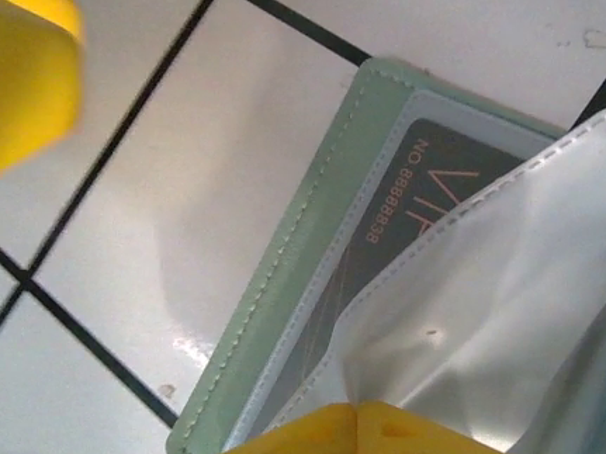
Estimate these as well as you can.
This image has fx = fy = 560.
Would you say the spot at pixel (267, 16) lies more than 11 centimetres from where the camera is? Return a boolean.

True

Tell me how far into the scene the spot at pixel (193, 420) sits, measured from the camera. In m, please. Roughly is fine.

0.14 metres.

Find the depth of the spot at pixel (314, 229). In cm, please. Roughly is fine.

13 centimetres.

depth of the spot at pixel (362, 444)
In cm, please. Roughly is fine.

7 centimetres.

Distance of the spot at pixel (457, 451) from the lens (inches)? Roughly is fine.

3 inches.

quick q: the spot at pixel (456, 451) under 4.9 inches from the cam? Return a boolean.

True

